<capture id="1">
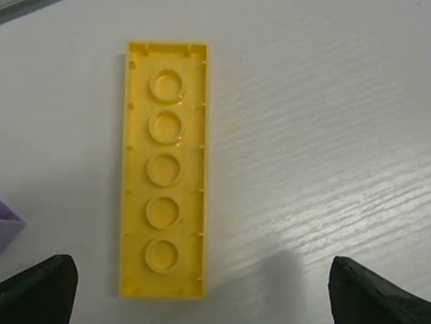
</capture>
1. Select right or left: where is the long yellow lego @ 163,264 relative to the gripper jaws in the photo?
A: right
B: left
B
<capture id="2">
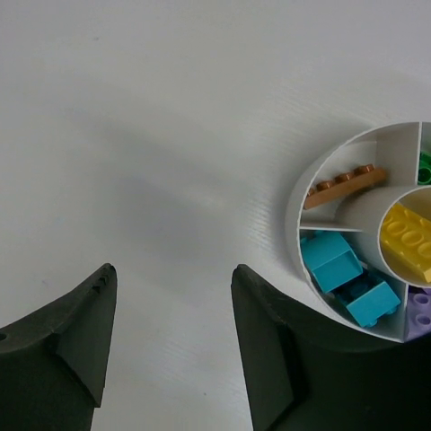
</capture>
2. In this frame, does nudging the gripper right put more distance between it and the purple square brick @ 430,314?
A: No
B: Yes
A
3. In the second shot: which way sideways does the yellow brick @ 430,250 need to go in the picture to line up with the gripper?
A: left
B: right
A
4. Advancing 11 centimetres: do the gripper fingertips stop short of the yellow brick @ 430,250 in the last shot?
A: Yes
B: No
B
